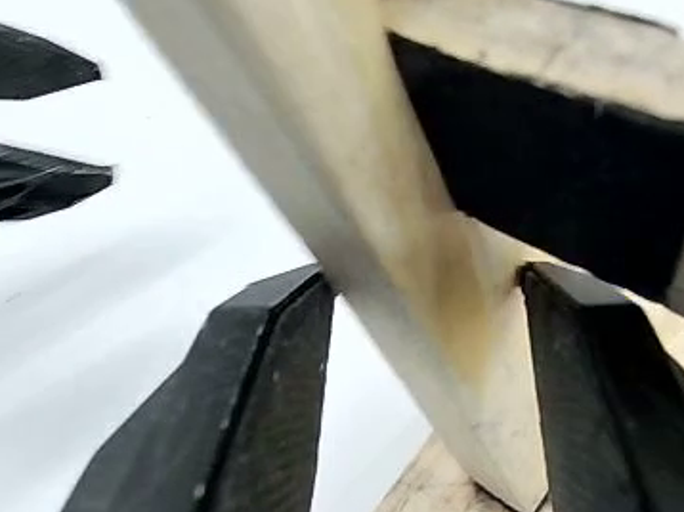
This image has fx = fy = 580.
Q: Work out how far the point at (541, 383) is from the camera's viewpoint. [centimeters] Number only.
A: 8.8
Q: Work out how far the point at (224, 117) is from the camera's viewpoint. [centimeters] Number only.
A: 6.8
Q: Work out how far the point at (115, 300) is from the camera's viewpoint. [centimeters] Number only.
A: 24.5
Q: Work out how far the point at (350, 226) is from the camera's viewpoint. [centimeters] Number only.
A: 6.9
Q: Work out how far the point at (469, 392) is from the camera's viewpoint. [centimeters] Number only.
A: 9.8
Q: Work out how far the point at (75, 308) is from the camera's viewpoint. [centimeters] Number only.
A: 24.6
